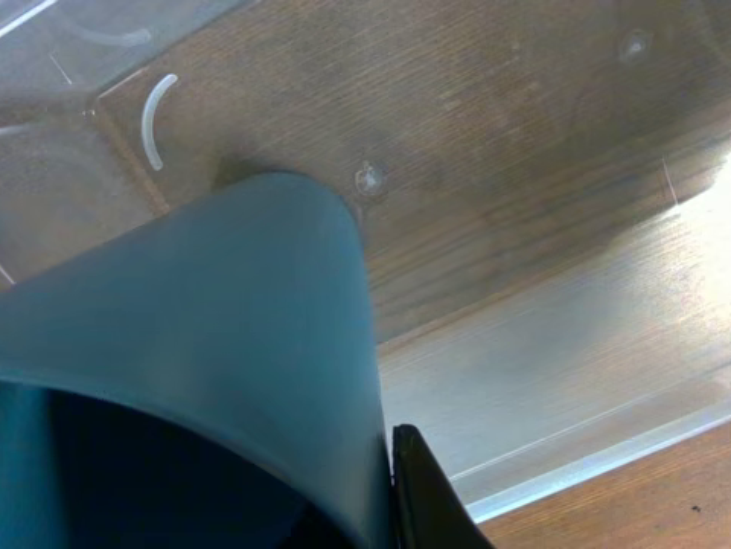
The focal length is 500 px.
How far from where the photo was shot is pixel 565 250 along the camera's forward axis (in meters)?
0.23

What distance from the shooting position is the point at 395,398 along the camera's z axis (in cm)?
26.1

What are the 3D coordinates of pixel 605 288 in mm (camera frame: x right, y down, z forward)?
(119, 7, 238)

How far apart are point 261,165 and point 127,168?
0.181 ft

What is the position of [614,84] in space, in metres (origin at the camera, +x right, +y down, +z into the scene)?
(0.104, -0.079, 0.200)

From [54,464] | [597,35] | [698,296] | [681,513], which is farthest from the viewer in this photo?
[681,513]

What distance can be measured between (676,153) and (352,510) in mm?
221

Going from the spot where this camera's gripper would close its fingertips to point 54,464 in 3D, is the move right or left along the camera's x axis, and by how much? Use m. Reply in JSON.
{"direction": "left", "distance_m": 0.072}

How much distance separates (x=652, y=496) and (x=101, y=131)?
1.186 ft

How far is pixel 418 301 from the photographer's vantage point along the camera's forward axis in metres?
0.24

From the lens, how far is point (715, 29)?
19.2cm

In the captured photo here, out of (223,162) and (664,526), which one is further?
(664,526)

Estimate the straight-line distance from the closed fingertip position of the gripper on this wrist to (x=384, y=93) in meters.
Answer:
0.15

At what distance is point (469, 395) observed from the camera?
26.2cm

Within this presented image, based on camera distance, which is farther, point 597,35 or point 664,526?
point 664,526

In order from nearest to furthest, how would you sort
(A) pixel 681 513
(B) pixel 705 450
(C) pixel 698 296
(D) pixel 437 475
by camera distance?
1. (D) pixel 437 475
2. (C) pixel 698 296
3. (B) pixel 705 450
4. (A) pixel 681 513

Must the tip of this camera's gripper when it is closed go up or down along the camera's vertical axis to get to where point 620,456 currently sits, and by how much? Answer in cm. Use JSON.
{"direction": "down", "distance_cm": 2.3}

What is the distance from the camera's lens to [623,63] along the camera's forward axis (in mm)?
196

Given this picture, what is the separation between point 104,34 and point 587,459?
8.97 inches

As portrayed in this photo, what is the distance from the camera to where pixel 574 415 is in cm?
27.1

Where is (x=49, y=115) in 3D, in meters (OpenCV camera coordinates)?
(-0.125, -0.063, 0.200)

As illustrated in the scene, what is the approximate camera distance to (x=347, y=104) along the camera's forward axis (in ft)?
0.66

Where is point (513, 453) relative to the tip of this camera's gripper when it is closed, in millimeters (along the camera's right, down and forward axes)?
(82, 70, 186)

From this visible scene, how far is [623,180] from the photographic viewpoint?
216mm

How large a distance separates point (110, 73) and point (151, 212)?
0.184ft

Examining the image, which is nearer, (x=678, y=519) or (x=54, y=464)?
(x=54, y=464)

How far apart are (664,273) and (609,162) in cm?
6.7
